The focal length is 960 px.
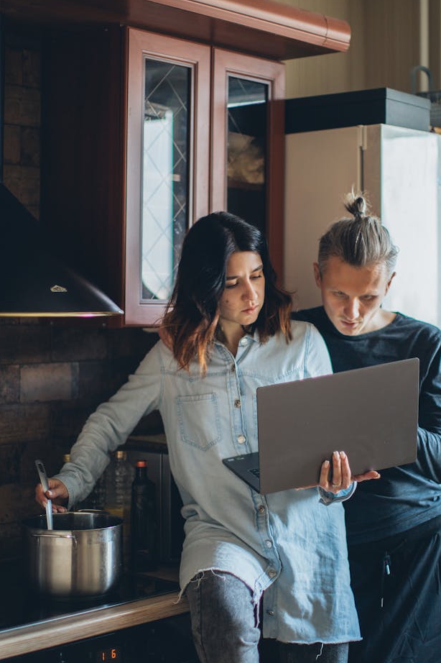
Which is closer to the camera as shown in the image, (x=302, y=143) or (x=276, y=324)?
(x=276, y=324)

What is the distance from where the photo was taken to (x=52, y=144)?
239 cm

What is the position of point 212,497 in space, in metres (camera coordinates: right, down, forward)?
(-0.02, 0.36, 2.05)

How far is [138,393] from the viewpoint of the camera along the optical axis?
2.16 meters

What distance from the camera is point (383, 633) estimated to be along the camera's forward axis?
214 cm

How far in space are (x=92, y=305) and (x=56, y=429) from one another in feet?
1.70

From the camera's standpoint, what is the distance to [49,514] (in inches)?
78.9

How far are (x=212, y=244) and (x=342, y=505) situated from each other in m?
0.64

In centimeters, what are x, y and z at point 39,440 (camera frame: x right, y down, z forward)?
(-46, 28, 244)

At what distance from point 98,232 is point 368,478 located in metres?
0.85

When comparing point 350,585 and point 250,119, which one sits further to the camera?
point 250,119

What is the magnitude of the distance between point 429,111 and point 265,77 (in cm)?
53

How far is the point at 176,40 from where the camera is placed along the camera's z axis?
7.54 feet

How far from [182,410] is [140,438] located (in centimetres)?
38

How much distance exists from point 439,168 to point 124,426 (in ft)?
3.72

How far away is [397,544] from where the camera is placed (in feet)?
7.15

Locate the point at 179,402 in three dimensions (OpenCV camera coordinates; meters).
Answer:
(-0.09, 0.16, 2.11)

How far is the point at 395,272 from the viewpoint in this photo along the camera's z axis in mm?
2390

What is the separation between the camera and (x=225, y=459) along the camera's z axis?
78.8 inches

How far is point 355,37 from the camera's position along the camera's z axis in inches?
138
